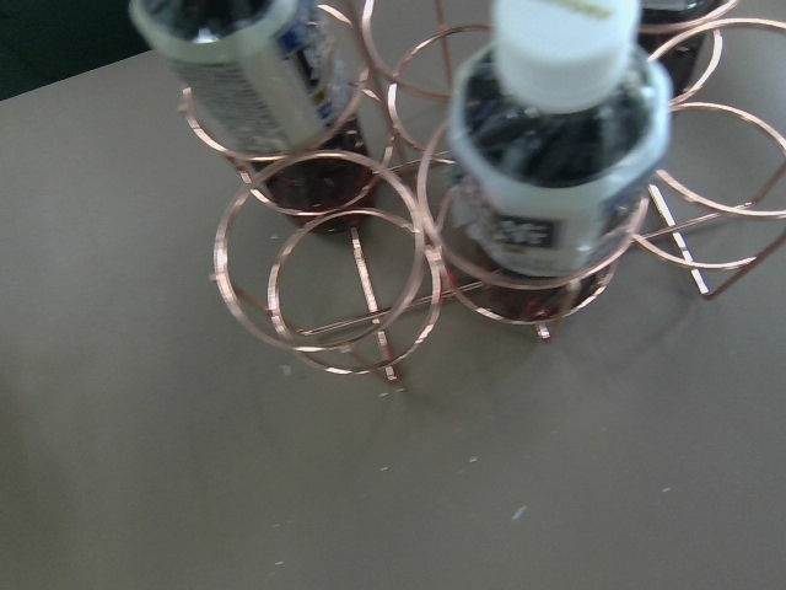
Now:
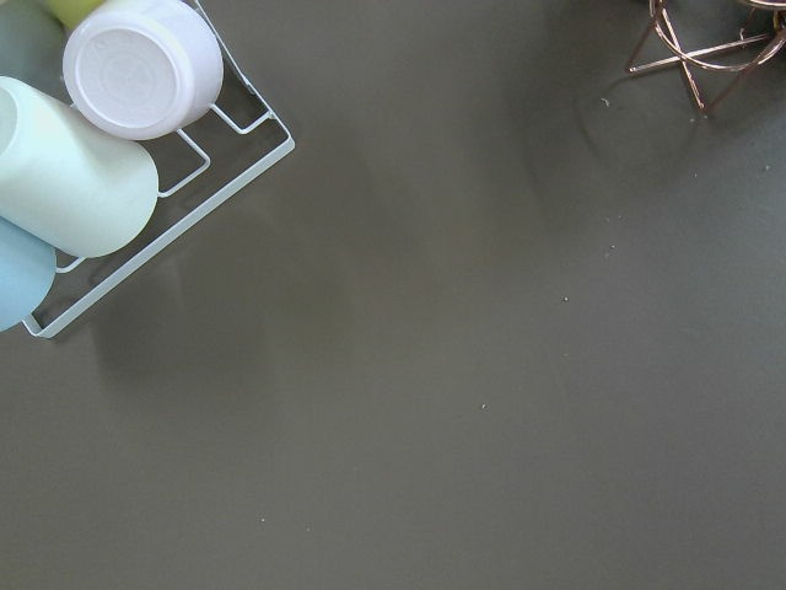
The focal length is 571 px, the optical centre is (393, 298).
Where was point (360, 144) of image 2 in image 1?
[23, 419]
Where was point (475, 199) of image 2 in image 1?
[131, 493]
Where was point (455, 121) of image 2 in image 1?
[122, 392]
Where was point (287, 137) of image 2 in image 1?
out of view
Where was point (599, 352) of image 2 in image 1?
out of view
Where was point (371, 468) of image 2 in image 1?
out of view
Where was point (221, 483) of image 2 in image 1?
out of view
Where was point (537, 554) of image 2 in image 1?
out of view
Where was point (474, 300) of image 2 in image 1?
out of view
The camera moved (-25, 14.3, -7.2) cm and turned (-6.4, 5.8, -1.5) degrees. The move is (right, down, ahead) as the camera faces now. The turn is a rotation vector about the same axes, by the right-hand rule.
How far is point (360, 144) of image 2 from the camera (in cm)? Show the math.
Same point in image 1: (23, 419)
Lens distortion: small
Corrected for the turn = (23, 419) rotated by (6.4, -5.8, 1.5) degrees = (-60, 349)
Parallax in x = -60 − 360 = -420 px
Pixels from centre = -60 − 393 = -453 px
Depth = (focal length × move right − pixels from centre × move ahead) / parallax = (571 × (-25) − (-453) × (-7.2)) / (-420) = (-14275 − 3261.6) / (-420) = -17536.6 / (-420) = 41.8 cm
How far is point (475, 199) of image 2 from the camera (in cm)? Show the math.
Same point in image 1: (131, 493)
Lens distortion: small
Corrected for the turn = (131, 493) rotated by (6.4, -5.8, 1.5) degrees = (63, 425)
Parallax in x = 63 − 475 = -412 px
Pixels from centre = 63 − 393 = -330 px
Depth = (focal length × move right − pixels from centre × move ahead) / parallax = (571 × (-25) − (-330) × (-7.2)) / (-412) = (-14275 − 2376) / (-412) = -16651 / (-412) = 40.4 cm
